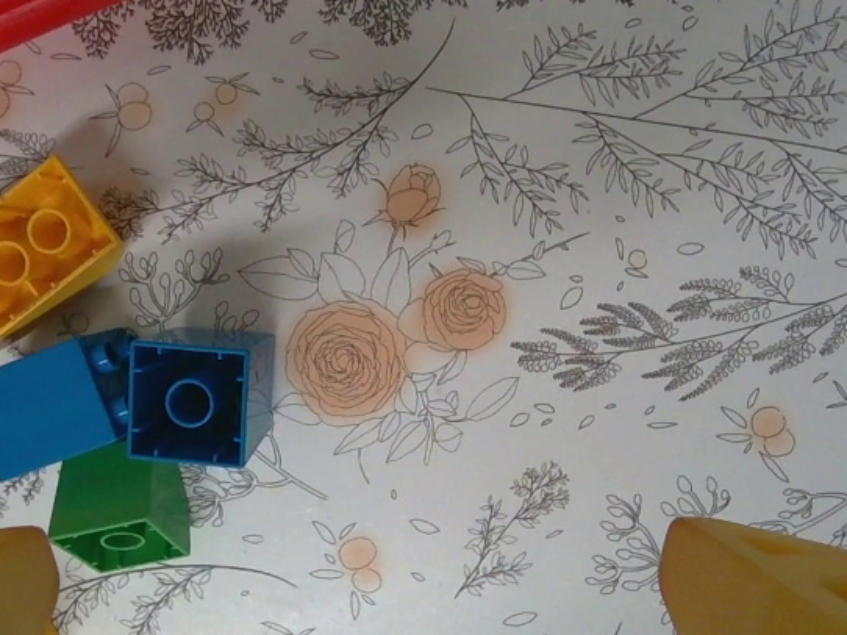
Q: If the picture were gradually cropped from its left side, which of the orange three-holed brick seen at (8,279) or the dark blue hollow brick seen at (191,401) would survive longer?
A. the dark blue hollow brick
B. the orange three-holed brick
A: A
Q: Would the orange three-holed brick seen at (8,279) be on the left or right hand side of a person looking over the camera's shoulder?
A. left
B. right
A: A
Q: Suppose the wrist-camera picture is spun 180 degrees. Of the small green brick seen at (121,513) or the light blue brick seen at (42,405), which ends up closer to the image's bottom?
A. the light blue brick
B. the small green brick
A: A
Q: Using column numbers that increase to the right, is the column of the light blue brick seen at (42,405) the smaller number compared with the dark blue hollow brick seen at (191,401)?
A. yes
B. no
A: A
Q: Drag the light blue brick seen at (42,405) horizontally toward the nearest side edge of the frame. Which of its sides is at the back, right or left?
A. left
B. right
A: B
